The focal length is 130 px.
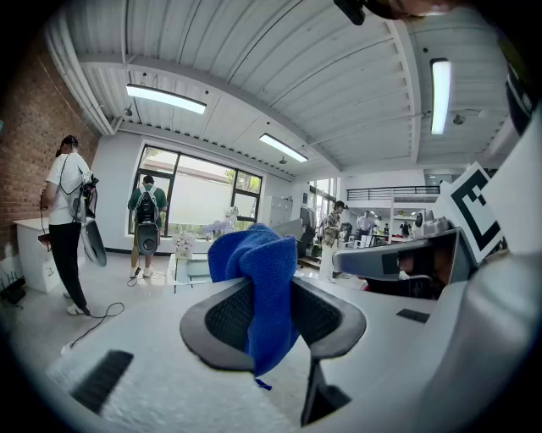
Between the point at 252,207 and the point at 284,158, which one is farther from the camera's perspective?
the point at 252,207

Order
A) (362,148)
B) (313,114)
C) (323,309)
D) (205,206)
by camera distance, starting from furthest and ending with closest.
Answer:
(205,206) → (362,148) → (313,114) → (323,309)

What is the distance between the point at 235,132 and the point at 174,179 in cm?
190.8

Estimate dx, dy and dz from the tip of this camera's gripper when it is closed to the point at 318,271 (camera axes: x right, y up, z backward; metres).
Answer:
(1.104, -1.297, -2.671)

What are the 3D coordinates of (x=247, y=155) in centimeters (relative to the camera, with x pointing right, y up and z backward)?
(-67.4, 174.0, -347.2)

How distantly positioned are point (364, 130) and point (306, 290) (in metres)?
2.86

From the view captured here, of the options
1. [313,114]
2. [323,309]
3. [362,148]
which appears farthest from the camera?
[362,148]

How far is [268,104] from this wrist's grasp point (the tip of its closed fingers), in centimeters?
233.0

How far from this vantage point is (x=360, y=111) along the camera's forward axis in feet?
4.54

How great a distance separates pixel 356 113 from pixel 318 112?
598 mm

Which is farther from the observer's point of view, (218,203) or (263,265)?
(218,203)

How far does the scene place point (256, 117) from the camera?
197.0cm

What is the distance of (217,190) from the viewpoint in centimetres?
344.4

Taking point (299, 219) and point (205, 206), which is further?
point (299, 219)

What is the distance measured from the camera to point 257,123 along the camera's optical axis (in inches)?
83.13

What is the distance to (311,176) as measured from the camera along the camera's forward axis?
160.81 inches

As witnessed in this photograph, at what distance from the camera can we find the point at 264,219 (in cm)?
391.9

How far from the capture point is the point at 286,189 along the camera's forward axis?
4640 mm

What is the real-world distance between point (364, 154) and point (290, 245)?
3584mm

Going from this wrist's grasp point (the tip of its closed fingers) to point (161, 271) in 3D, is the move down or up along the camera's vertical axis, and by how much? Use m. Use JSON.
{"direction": "down", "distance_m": 0.978}

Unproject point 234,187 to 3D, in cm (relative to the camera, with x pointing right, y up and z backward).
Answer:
(-110.9, 84.0, -372.2)

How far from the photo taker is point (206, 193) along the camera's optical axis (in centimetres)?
326.3

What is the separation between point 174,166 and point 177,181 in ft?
1.35

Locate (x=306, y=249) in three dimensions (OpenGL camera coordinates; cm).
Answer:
(87.5, -87.1, -306.4)

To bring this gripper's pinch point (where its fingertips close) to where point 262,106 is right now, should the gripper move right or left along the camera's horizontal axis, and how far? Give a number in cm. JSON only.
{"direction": "left", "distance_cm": 12.9}

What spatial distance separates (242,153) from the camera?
3.39 meters

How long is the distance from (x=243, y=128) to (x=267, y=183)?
2026mm
